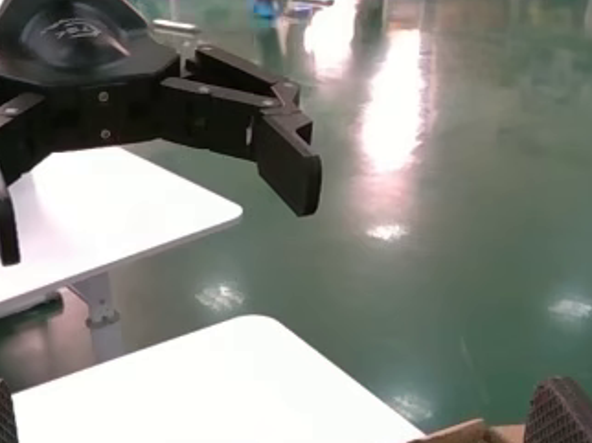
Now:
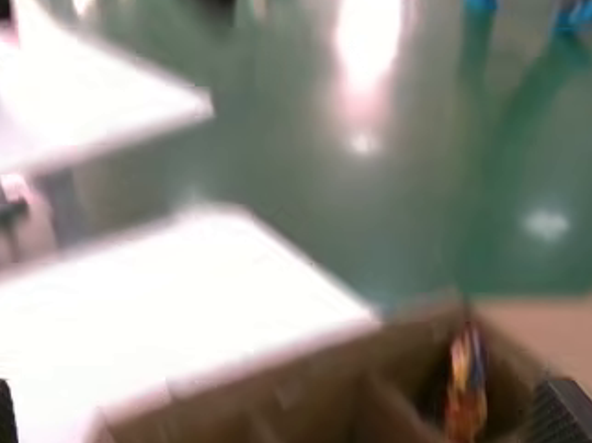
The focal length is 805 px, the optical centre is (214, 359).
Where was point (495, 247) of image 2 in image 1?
[520, 343]
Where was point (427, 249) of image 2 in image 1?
[453, 339]
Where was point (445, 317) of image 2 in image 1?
[468, 435]
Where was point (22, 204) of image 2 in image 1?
[57, 298]
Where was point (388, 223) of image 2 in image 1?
[414, 314]
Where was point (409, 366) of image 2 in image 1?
out of view
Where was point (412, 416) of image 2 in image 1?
out of view
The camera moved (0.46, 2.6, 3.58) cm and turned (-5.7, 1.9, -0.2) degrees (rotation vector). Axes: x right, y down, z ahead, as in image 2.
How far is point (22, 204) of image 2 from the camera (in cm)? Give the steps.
Match in image 1: (57, 298)
Lens distortion: small
With the camera's turn undone = (57, 298) rotated by (5.7, -1.9, 0.2) degrees = (27, 215)
Parallax in y = 215 − 204 = 11 px
Pixels from centre = 215 − 359 = -144 px
Depth = (focal length × move down − pixels from centre × move ahead) ÷ parallax = (805 × 2.6 − (-144) × 3.58) ÷ 11 = (2093 − (-515.52)) ÷ 11 = 2608.52 ÷ 11 = 237.1 cm
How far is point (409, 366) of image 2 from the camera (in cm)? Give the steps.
Match in image 1: out of view, so can't triangulate
Depth ≈ 51.1 cm
